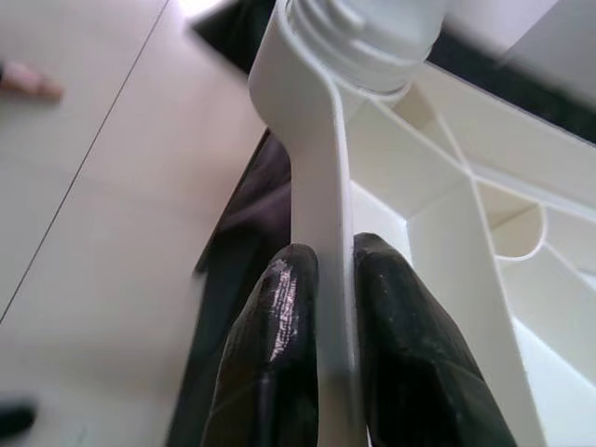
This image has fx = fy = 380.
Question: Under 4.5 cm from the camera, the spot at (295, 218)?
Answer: no

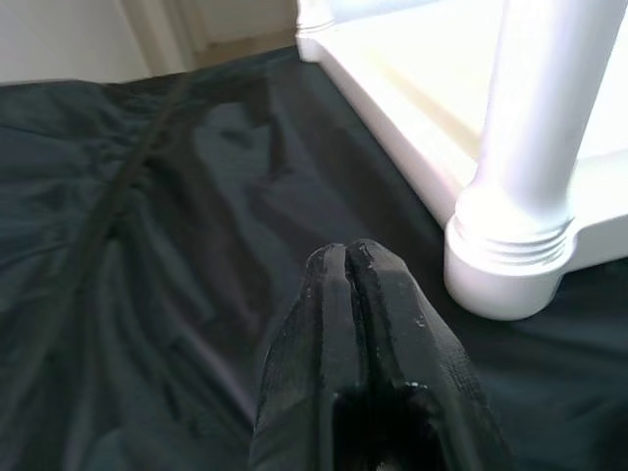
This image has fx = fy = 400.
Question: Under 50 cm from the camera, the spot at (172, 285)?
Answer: yes

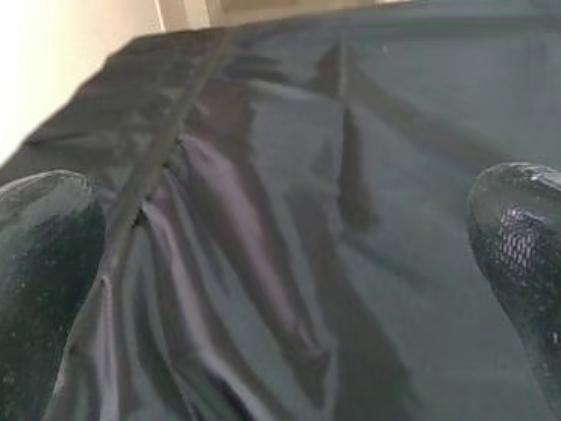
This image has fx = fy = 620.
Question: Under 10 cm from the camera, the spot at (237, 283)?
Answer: no

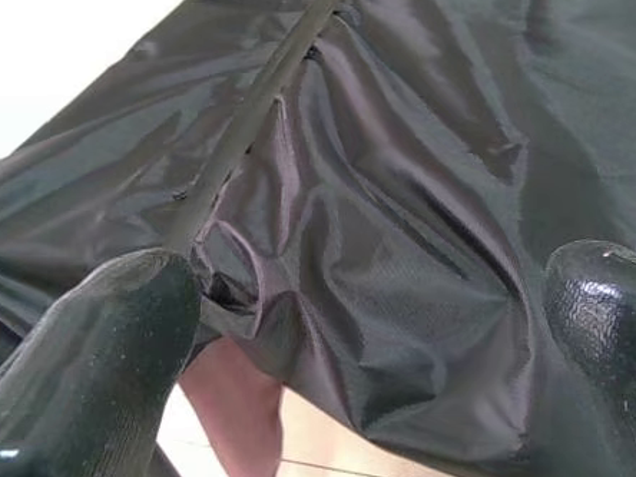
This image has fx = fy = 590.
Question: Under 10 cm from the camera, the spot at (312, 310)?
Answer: no

